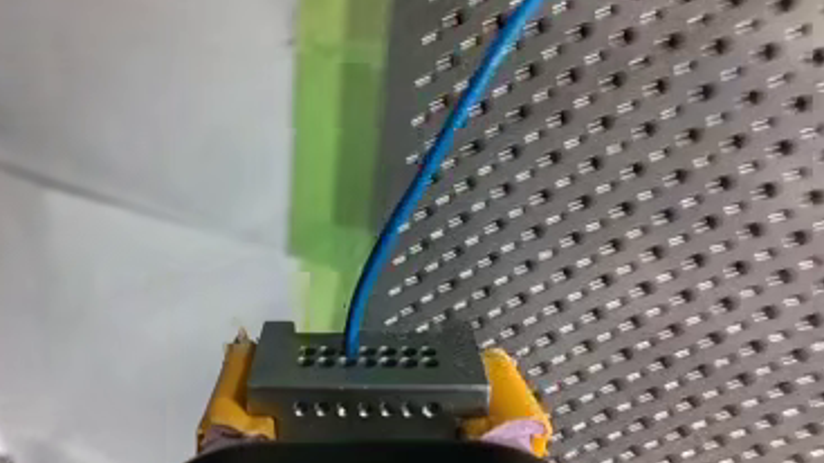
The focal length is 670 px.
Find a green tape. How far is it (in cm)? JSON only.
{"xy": [342, 10], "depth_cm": 34.9}
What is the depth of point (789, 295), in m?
0.335
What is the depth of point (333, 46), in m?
0.358
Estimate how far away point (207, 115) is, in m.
0.399
